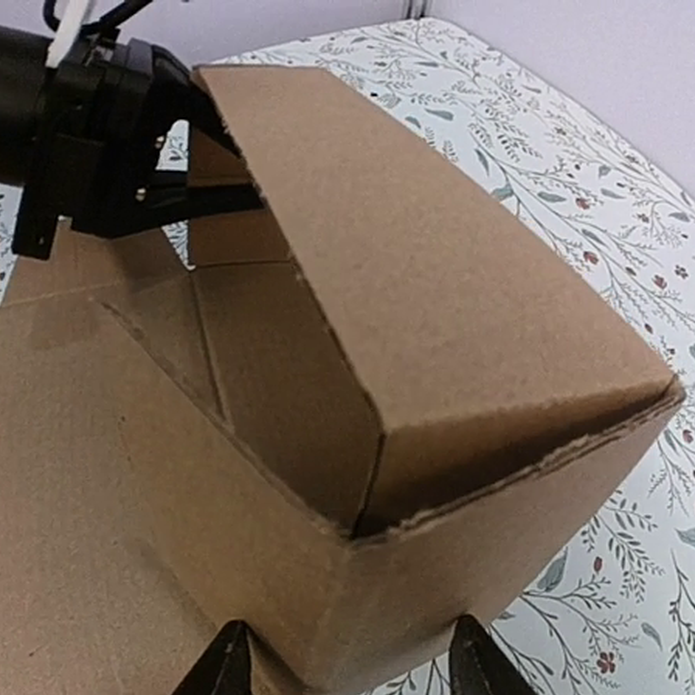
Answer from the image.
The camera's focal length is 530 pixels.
Please tell me the depth of the sheet at column 675, row 627 as seen from the camera. Answer in inches. Just the number.
Answer:
10.5
What planar nudge makes the fingers point straight at the sheet at column 675, row 627 (inches)? Just the number. Count left and down as positive.
Answer:
(-8.5, 6.9)
